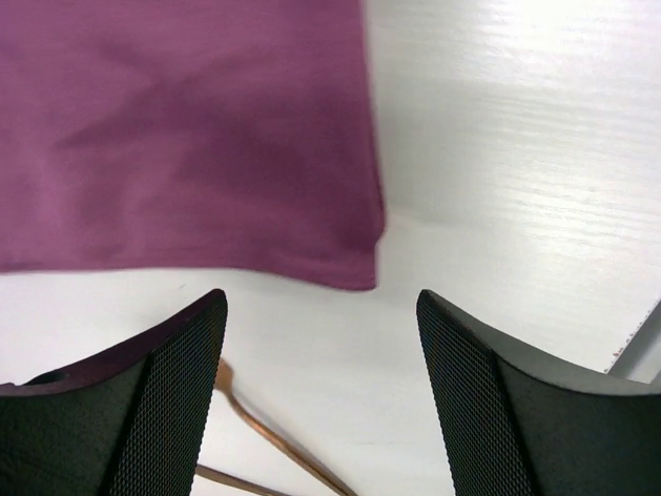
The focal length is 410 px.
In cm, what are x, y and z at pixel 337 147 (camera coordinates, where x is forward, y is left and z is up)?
(15.7, -0.3, 3.8)

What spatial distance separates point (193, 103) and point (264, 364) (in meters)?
0.147

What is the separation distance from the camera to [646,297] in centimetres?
16.6

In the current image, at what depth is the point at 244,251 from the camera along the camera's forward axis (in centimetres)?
19.5

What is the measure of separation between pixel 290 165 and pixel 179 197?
0.057m

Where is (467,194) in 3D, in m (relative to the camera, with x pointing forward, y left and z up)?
(0.159, -0.053, 0.020)

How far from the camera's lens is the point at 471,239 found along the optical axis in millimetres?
169

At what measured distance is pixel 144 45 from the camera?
15.3 centimetres

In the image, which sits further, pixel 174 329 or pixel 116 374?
pixel 174 329

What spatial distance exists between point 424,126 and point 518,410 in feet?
0.343

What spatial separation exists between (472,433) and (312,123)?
11.4cm

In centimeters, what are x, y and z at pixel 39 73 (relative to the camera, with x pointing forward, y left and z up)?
(16.8, 12.0, 7.2)

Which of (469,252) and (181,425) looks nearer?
(181,425)

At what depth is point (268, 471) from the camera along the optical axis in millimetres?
303

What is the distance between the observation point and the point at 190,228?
19.5 cm

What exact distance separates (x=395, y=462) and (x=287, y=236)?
0.574 feet

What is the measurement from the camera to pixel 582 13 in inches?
4.79

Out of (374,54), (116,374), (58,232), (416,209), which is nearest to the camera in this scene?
(116,374)

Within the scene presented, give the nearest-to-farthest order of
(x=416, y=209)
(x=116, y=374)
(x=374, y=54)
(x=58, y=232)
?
(x=116, y=374) → (x=374, y=54) → (x=416, y=209) → (x=58, y=232)

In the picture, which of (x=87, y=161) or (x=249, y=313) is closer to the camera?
(x=87, y=161)

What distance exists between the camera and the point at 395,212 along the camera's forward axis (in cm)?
17.0

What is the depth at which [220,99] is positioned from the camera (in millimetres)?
157

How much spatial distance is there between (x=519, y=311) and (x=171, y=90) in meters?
0.173
